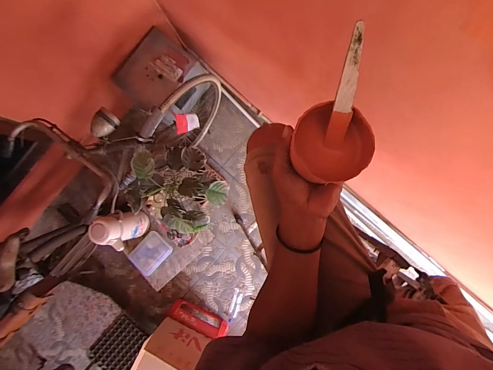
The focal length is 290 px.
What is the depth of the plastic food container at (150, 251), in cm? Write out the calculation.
Endpoints: (164, 239), (136, 268)
Physical span ~ 24.2 cm
Apparent span = sqrt((164 - 136)**2 + (268 - 239)**2) = 40 px
Distance from the camera = focal length * physical span / apparent span = 290 * 24.2 / 40 = 175.4 cm
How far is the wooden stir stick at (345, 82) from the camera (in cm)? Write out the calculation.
Endpoints: (363, 22), (332, 145)
Physical span ~ 13.0 cm
Apparent span = sqrt((363 - 332)**2 + (145 - 22)**2) = 127 px
Distance from the camera = focal length * physical span / apparent span = 290 * 13.0 / 127 = 29.7 cm
